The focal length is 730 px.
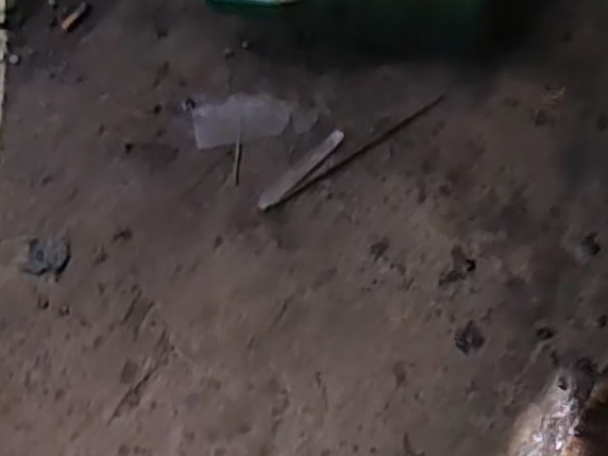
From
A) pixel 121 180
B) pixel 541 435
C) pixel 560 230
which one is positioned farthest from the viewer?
pixel 121 180

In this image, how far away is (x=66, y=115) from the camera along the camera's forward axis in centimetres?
76.8

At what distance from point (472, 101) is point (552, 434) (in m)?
0.33

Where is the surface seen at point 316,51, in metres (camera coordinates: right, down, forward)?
(0.015, -0.177, 0.770)

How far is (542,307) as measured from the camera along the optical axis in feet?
2.12

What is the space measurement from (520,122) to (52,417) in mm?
514

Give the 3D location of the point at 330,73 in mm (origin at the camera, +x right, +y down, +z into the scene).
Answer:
(28, -152, 754)

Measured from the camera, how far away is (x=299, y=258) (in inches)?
27.06

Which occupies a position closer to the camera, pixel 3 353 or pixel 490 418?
pixel 490 418

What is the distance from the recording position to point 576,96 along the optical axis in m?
0.71

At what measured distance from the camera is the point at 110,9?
814 mm

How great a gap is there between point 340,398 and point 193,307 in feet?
0.52

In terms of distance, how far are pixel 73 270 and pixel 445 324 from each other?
1.147 ft

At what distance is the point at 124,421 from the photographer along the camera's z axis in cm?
65.0

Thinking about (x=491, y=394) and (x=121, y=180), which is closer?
(x=491, y=394)

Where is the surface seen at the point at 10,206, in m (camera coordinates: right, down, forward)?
(-0.282, -0.018, 0.745)

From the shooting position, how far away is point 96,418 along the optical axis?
65.5 centimetres

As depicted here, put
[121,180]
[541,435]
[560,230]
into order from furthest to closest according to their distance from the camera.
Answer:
[121,180] > [560,230] > [541,435]

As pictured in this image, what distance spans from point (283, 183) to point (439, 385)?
245mm

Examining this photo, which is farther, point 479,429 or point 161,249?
point 161,249

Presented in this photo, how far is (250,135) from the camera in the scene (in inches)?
29.33

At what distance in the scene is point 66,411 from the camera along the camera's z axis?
2.168 feet

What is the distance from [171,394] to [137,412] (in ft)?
0.11
